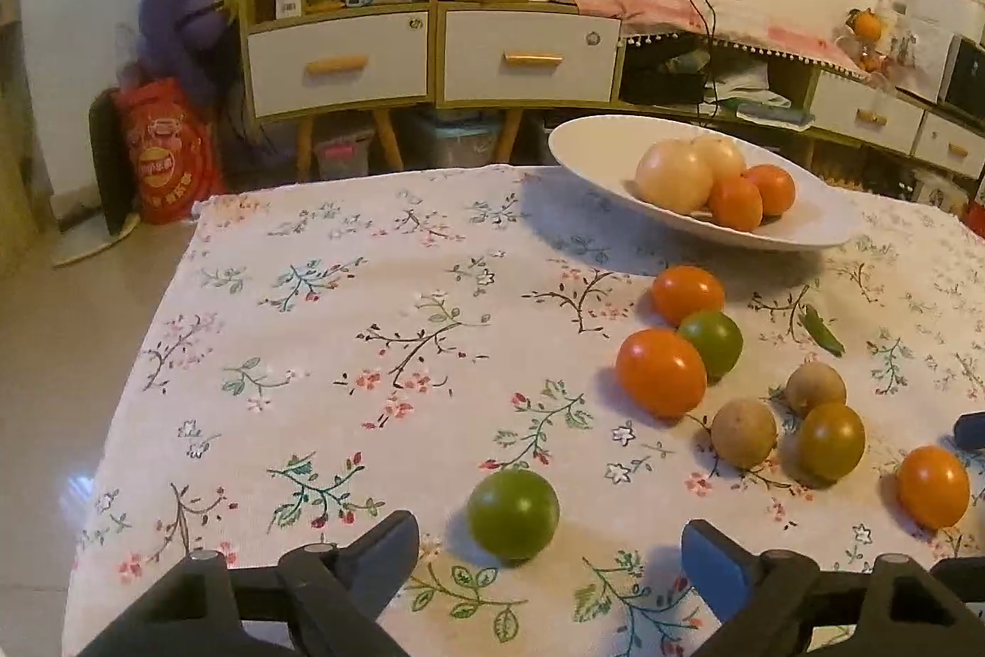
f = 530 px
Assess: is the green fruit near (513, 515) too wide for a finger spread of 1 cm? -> yes
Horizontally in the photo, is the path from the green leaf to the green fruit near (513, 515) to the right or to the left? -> left
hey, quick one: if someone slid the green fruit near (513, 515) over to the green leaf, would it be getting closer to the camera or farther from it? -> farther
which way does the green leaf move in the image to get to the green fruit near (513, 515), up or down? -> down
